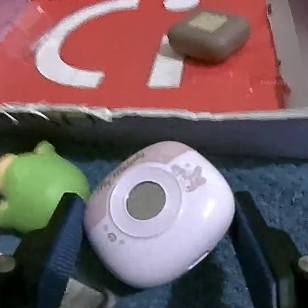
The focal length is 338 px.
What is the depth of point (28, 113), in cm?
15.8
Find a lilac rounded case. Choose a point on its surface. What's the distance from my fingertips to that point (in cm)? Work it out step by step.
Where the fingertips would meet: at (158, 207), depth ≈ 12.9 cm
Lilac rounded case: at (159, 227), depth ≈ 10.0 cm
Ahead = object depth - fingertip depth = 10.0 - 12.9 = -2.9 cm
Right of the fingertips ≈ 0.0 cm
Down from the fingertips ≈ -0.2 cm
Distance = √(ahead² + right² + down²) = √((-2.9)² + 0.0² + (-0.2)²) = 2.9 cm
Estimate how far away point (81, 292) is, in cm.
11.0
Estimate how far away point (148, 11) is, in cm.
29.6
